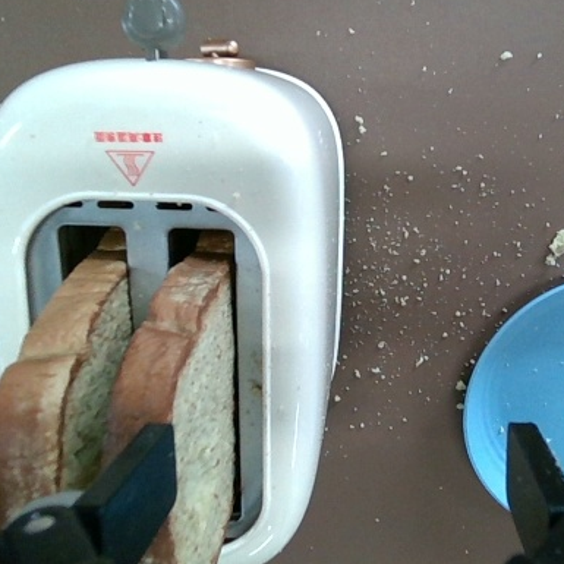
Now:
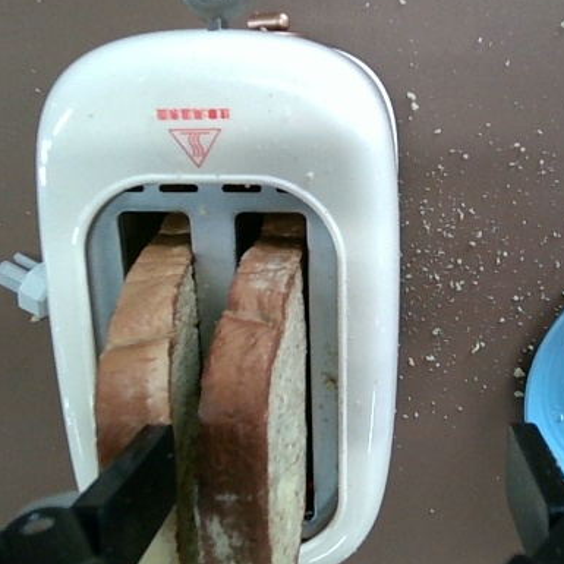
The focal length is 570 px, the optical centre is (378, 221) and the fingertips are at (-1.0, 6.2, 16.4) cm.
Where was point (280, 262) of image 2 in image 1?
[203, 277]
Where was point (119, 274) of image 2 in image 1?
[58, 285]
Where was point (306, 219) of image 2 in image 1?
[235, 235]
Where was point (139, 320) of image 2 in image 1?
[54, 335]
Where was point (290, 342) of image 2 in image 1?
[208, 351]
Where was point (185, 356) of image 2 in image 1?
[105, 370]
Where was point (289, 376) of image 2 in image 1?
[206, 383]
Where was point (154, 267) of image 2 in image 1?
[83, 283]
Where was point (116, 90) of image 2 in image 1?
[57, 113]
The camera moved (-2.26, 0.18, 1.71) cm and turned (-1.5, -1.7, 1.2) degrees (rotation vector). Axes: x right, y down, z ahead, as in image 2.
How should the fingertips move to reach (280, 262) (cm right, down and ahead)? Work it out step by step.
Same point in image 1: (203, 277)
Lens distortion: small
Corrected for the turn = (203, 277) rotated by (1.5, 1.7, -1.2) degrees = (223, 265)
Parallax in x = 223 - 280 = -57 px
Pixels from centre = 223 - 378 = -155 px
Depth = (focal length * move right - pixels from centre * move ahead) / parallax = (570 * (-2.26) - (-155) * 1.71) / (-57) = (-1288.2 - (-265.05)) / (-57) = -1023.15 / (-57) = 17.9 cm
Right of the camera = (x - centre x) * depth / focal length = (280 - 378) * 17.9 / 570 = -3.1 cm
Down from the camera = (y - centre y) * depth / focal length = (262 - 221) * 17.9 / 570 = 1.3 cm
Offset = (right, down, depth) - fingertips = (-3.1, 1.3, 17.9) - (-1.0, 6.2, 16.4) = (-2.1, -4.9, 1.5) cm
Between the fingers? no
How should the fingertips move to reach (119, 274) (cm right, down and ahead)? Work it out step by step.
Same point in image 1: (58, 285)
Lens distortion: small
Corrected for the turn = (58, 285) rotated by (1.5, 1.7, -1.2) degrees = (82, 275)
Parallax in x = 82 - 119 = -37 px
Pixels from centre = 82 - 378 = -296 px
Depth = (focal length * move right - pixels from centre * move ahead) / parallax = (570 * (-2.26) - (-296) * 1.71) / (-37) = (-1288.2 - (-506.16)) / (-37) = -782.04 / (-37) = 21.1 cm
Right of the camera = (x - centre x) * depth / focal length = (119 - 378) * 21.1 / 570 = -9.6 cm
Down from the camera = (y - centre y) * depth / focal length = (274 - 221) * 21.1 / 570 = 2.0 cm
Offset = (right, down, depth) - fingertips = (-9.6, 2.0, 21.1) - (-1.0, 6.2, 16.4) = (-8.6, -4.2, 4.7) cm
Between the fingers? no
